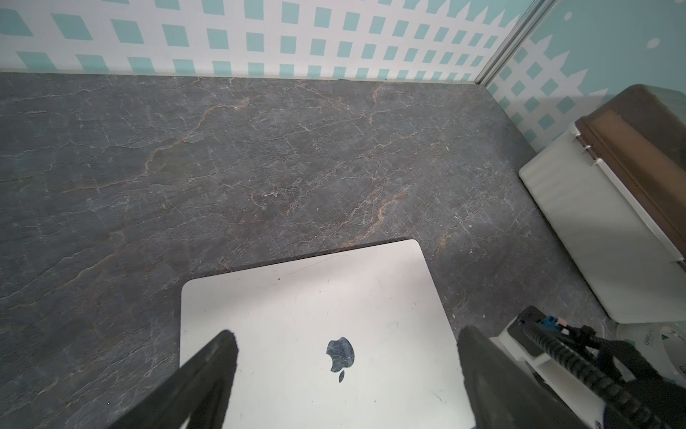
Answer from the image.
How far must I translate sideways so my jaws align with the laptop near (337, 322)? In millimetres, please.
11 millimetres to the left

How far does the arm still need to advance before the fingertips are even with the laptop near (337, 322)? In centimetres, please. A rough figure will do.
13 centimetres

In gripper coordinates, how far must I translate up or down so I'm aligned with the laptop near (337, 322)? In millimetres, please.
153 millimetres down

